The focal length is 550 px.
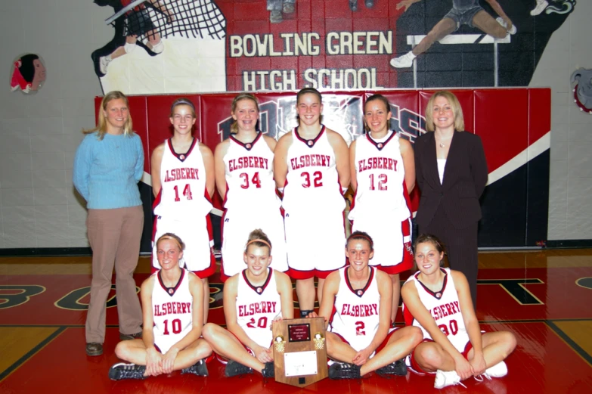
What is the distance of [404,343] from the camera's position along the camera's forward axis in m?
3.31

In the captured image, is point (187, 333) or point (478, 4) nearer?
point (187, 333)

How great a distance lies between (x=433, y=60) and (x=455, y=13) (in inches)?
24.9

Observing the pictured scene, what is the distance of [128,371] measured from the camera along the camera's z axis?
3.38 meters

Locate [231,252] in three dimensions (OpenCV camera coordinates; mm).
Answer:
(-453, 389, 3859)

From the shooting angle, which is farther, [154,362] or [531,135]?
[531,135]

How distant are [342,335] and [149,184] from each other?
4.03 m

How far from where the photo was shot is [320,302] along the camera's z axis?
3.63 m

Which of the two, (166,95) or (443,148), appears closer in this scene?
(443,148)

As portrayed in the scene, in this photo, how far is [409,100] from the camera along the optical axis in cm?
657

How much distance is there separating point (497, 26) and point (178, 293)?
5.44 m

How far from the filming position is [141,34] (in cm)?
698

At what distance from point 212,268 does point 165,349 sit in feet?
2.20

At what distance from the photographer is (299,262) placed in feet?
12.7

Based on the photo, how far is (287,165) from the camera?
3912mm

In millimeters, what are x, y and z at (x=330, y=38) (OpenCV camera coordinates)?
(432, -2008, 6949)

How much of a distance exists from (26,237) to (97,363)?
14.1 feet

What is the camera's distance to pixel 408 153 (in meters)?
3.90

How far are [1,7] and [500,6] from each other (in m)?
6.38

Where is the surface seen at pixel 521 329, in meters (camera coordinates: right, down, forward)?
(1.71, 1.00, 4.14)

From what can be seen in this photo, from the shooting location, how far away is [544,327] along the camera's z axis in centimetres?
416
